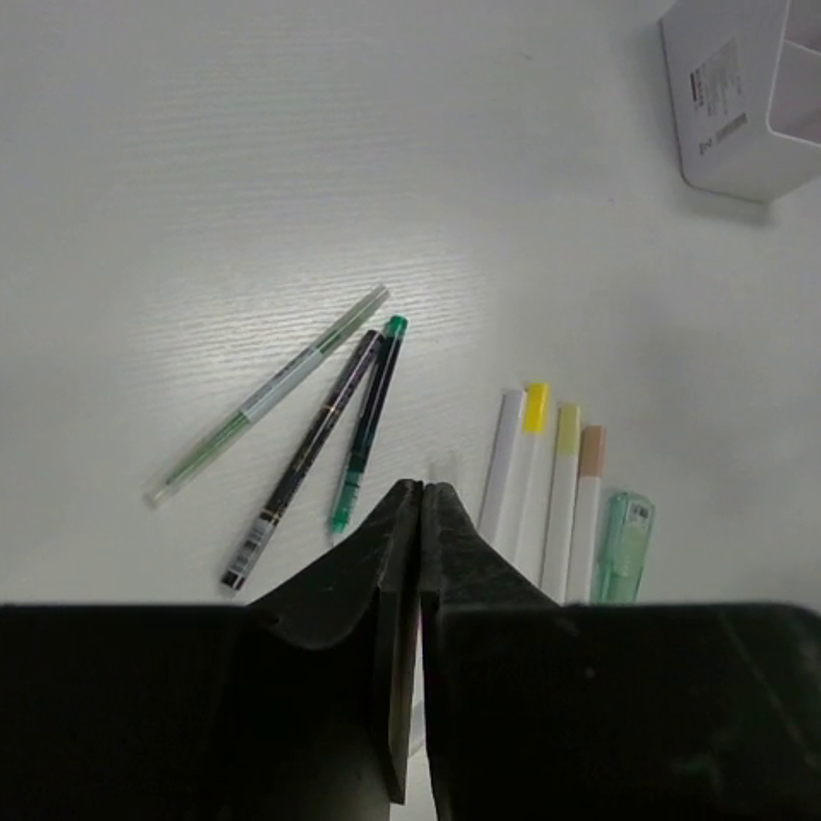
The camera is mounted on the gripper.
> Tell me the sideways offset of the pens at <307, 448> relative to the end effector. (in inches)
2.4 in to the left
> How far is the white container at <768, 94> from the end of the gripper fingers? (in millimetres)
roughly 389 mm
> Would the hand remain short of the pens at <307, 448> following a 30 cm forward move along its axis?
no
